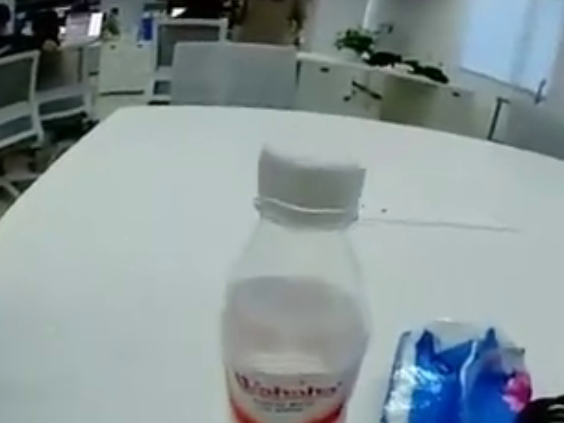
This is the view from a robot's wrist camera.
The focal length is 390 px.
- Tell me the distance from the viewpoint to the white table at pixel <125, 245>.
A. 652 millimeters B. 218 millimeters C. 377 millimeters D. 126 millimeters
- C
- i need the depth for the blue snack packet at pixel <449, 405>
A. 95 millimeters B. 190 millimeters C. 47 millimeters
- B
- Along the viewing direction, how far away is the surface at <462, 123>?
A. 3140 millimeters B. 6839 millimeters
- A
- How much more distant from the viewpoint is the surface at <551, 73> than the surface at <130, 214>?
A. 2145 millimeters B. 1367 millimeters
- A
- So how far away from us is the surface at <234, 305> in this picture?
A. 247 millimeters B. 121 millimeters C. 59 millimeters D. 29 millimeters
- B
